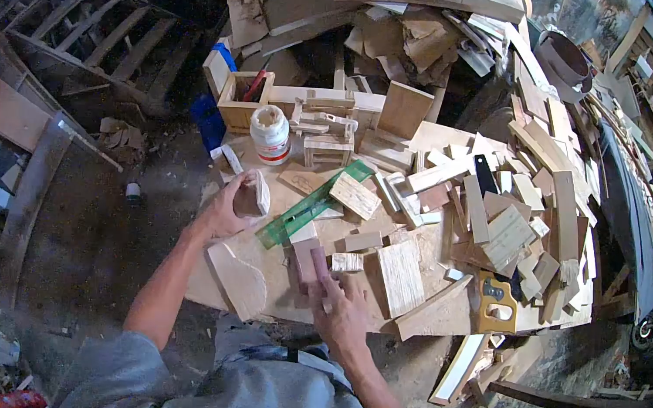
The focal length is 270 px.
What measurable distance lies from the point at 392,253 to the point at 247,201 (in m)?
0.313

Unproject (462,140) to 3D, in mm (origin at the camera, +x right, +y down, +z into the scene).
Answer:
(371, -166, 645)

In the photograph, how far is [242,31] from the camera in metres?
0.900

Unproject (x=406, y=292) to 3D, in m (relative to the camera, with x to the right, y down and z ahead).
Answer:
(0.159, 0.175, 0.491)

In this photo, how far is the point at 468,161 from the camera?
0.590m

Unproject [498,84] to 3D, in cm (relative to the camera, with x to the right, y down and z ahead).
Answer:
(70.7, -45.9, 83.2)

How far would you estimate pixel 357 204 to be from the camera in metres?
0.539

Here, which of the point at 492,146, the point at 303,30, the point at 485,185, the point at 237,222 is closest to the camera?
the point at 237,222

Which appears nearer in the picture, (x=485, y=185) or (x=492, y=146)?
(x=485, y=185)

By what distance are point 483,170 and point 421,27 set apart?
533 millimetres

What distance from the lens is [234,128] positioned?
1.949 feet

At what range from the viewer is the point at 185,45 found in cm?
163.3

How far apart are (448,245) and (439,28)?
717mm

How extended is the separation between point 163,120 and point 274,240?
63.74 inches

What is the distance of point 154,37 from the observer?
58.84 inches

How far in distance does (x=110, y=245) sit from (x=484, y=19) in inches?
83.76

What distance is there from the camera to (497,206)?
505 millimetres

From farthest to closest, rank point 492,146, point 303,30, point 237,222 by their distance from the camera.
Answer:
point 303,30 > point 492,146 > point 237,222

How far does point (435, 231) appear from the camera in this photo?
0.556 meters

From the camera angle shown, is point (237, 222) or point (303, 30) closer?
point (237, 222)

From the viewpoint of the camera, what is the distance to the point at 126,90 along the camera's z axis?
1.418 meters

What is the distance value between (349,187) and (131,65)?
2.021 metres
